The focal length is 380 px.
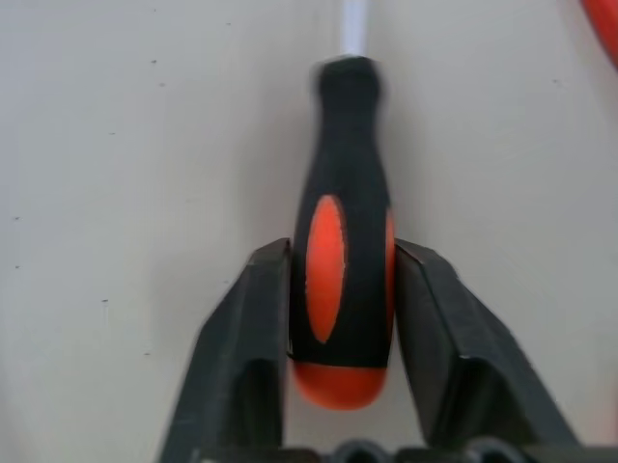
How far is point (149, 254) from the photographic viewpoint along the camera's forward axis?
108mm

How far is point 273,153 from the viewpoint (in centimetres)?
11.2

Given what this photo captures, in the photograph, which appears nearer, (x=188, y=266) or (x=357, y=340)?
(x=357, y=340)

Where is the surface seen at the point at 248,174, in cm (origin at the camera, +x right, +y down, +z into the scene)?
(-1.7, -1.7, 11.1)

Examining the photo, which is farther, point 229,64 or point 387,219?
point 229,64

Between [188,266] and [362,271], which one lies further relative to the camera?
[188,266]

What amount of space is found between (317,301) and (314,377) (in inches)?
0.67

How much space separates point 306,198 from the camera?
0.287ft

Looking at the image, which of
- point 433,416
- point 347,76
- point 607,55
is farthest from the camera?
point 607,55

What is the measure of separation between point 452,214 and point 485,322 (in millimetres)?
50

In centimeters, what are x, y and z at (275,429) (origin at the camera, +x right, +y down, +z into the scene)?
(-0.6, 3.5, 6.6)

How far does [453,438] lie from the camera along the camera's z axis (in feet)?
0.212

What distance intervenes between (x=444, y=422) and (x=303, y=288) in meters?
0.037

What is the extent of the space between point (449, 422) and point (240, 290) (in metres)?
0.043

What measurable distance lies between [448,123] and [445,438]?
0.086 meters

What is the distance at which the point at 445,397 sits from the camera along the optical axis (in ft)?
0.204

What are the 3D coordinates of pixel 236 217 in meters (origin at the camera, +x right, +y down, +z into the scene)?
(-0.020, -0.004, 0.109)

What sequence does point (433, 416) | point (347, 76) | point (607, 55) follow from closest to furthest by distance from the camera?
point (433, 416) → point (347, 76) → point (607, 55)

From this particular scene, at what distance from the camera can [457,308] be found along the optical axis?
6.5 cm

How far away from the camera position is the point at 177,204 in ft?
0.363

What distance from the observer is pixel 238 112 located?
0.378 feet

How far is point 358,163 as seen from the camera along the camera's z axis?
8.6cm

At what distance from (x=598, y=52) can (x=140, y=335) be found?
0.527 ft
